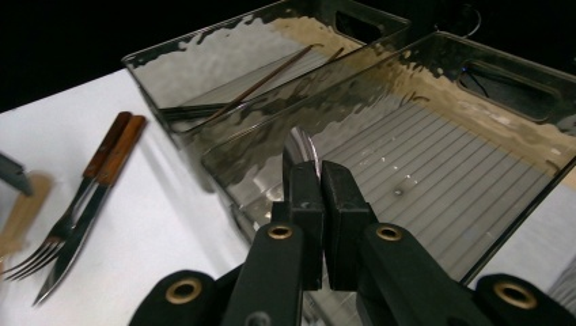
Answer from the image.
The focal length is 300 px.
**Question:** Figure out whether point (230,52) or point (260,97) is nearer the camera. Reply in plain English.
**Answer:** Of point (230,52) and point (260,97), the one nearer the lens is point (260,97).

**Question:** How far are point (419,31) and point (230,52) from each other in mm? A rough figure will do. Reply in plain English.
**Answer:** The distance separating point (419,31) and point (230,52) is roughly 1123 mm.

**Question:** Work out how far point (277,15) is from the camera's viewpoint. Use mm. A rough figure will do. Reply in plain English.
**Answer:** The distance from the camera to point (277,15) is 377 mm.

